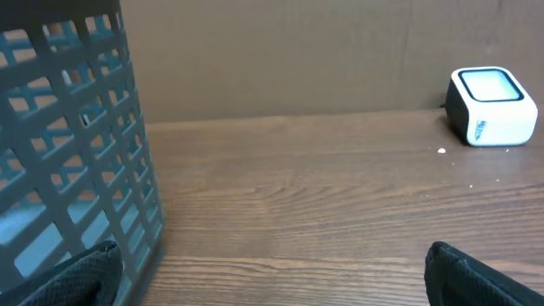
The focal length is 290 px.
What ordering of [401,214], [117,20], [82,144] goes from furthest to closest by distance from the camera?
[401,214] → [117,20] → [82,144]

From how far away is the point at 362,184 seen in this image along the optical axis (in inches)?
15.36

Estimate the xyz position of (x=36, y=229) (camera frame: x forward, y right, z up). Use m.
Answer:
(0.145, -0.121, -0.039)

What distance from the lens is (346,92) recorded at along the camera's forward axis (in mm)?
594

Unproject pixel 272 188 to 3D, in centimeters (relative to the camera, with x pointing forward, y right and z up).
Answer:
(40.5, 0.0, -4.9)

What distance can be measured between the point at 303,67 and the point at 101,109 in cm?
44.4

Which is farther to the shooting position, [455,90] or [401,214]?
[455,90]

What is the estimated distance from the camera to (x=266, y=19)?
0.548 metres

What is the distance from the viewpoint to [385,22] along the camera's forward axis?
522mm

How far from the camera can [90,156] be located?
0.609 ft

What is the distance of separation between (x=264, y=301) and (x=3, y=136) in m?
0.224

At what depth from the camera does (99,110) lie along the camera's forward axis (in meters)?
0.203

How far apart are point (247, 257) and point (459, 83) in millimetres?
427

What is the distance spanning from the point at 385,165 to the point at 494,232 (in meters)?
0.154

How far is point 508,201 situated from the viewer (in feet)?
1.095

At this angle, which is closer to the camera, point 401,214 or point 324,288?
point 324,288

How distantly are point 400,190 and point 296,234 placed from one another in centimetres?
15.1

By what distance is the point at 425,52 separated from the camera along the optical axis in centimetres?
53.7

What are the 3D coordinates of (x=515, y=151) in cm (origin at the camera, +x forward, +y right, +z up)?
(41.8, 35.4, 0.2)

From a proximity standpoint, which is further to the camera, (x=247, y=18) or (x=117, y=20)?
(x=247, y=18)

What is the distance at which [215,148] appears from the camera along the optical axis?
0.529 meters

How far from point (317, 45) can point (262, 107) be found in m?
0.171

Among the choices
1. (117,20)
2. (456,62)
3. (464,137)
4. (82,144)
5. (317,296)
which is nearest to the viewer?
(82,144)
